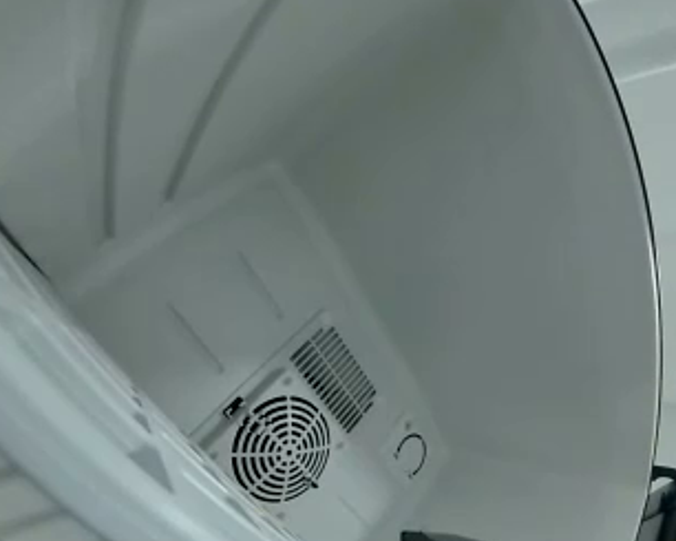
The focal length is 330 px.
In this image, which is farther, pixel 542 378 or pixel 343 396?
pixel 343 396

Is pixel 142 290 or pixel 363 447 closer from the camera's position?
pixel 142 290

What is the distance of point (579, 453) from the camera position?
0.688 ft

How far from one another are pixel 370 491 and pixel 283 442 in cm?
10.9

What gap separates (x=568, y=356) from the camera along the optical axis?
18.6 centimetres

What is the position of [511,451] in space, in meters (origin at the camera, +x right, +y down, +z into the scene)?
(0.168, 0.162, 0.262)

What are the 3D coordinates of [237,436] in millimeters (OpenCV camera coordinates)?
(-68, 108, 196)

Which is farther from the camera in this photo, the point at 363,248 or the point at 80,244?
the point at 363,248

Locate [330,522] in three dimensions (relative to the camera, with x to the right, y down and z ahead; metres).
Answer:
(-0.005, 0.205, 0.221)

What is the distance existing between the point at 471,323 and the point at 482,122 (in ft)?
0.436

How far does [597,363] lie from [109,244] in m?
0.294

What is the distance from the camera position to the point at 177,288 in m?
0.199

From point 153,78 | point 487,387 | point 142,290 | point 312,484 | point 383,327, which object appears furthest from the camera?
point 383,327

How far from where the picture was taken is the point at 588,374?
0.180 meters

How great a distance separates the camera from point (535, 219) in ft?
0.542

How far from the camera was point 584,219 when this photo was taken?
0.486 feet

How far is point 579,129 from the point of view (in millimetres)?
132

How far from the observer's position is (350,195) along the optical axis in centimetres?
23.8

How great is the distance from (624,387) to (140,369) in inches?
11.91

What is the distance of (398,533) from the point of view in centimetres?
25.3

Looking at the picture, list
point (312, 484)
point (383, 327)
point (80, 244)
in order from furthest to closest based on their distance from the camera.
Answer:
point (383, 327) > point (312, 484) > point (80, 244)

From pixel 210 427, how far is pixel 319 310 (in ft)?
0.389

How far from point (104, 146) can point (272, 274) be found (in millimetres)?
158
